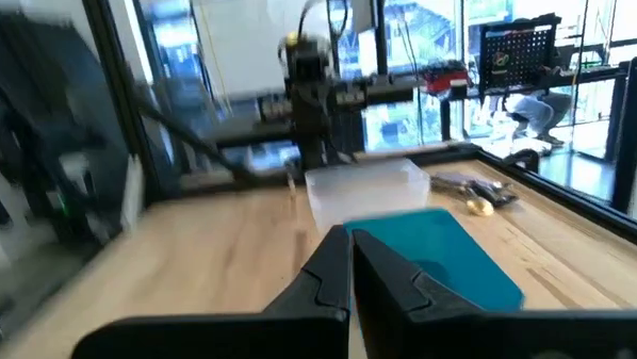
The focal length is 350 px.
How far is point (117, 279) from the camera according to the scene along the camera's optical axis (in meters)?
0.481

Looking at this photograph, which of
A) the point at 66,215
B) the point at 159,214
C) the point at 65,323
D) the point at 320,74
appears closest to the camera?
the point at 65,323

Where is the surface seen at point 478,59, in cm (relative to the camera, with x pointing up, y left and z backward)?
(75.6, -100.8, -214.6)

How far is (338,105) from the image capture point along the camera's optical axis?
59.8 centimetres

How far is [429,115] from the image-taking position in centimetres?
283.2

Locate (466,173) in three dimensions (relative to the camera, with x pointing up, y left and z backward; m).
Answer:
(0.013, -0.298, -0.691)

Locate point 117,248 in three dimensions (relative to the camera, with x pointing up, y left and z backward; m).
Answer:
(-0.116, 0.335, -0.578)

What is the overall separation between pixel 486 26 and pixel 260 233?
6.958 ft

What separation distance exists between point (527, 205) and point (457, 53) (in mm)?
3484

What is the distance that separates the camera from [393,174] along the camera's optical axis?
2.121 feet

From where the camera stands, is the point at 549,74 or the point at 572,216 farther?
the point at 549,74

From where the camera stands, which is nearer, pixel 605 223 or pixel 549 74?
pixel 605 223

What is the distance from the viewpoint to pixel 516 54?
2.107 m

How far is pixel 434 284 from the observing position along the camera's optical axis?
68 millimetres

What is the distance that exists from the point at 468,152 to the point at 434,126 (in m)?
2.234

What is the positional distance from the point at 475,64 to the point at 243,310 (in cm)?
226.9

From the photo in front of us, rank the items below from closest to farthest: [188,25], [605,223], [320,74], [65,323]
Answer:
1. [65,323]
2. [605,223]
3. [320,74]
4. [188,25]

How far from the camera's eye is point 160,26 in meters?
3.284

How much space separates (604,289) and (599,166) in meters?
3.122

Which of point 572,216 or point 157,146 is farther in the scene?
point 157,146

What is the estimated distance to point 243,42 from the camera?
314.2 cm

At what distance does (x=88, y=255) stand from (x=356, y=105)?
506 millimetres

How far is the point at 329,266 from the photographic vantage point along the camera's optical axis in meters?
0.076
